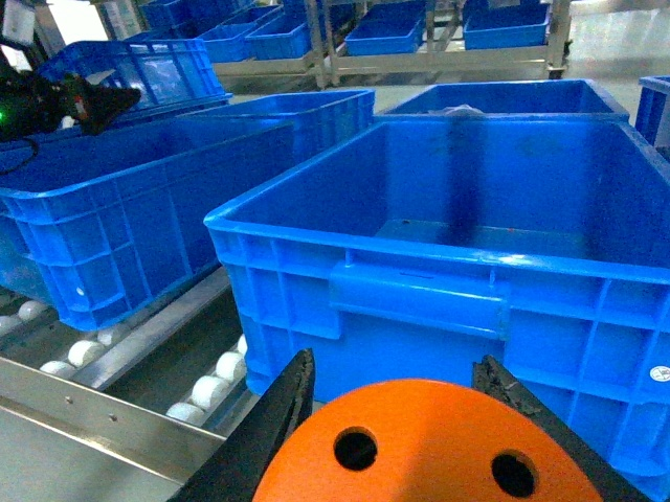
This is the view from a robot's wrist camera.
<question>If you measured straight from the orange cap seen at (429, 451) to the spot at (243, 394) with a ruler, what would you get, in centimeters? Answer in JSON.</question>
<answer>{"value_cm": 41}</answer>
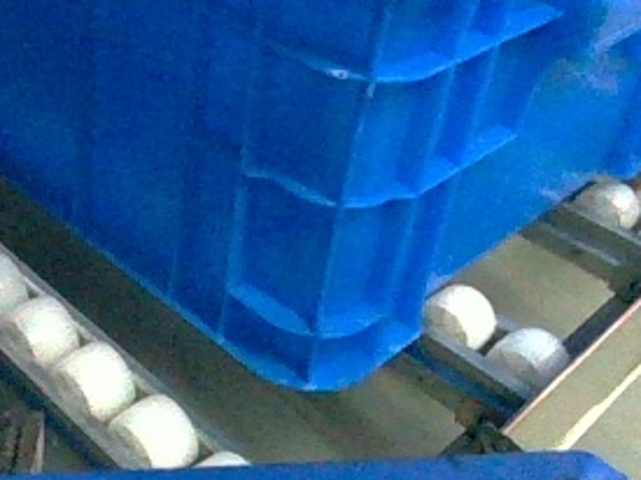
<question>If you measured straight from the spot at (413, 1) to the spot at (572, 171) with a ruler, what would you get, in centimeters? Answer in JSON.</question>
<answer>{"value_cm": 24}</answer>
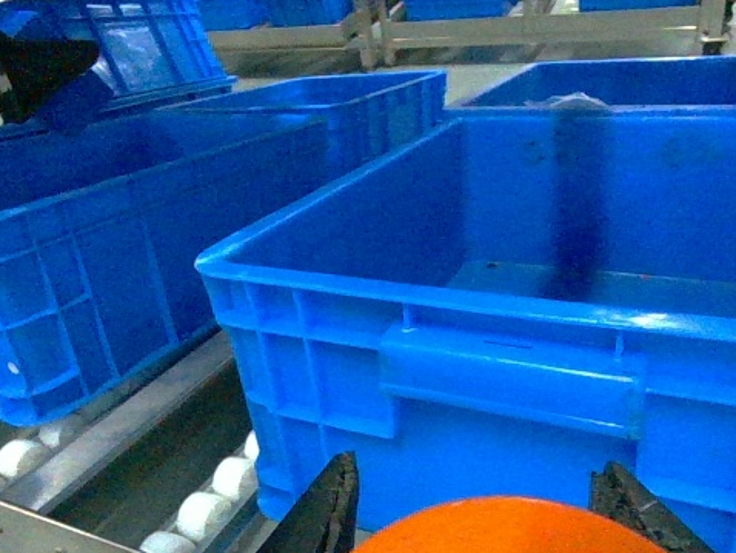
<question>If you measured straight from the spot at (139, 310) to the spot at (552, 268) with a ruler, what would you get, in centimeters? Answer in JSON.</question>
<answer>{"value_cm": 43}</answer>
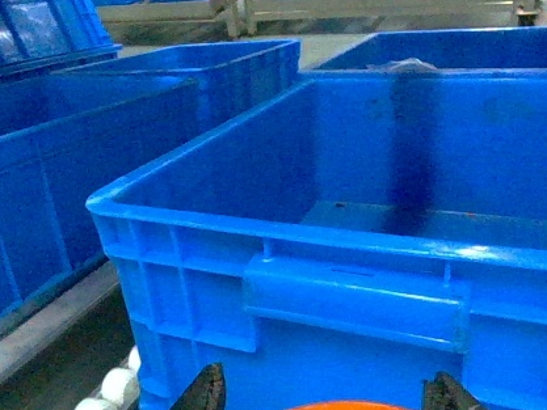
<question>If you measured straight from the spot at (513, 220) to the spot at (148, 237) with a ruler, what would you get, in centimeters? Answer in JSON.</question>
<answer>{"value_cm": 49}</answer>
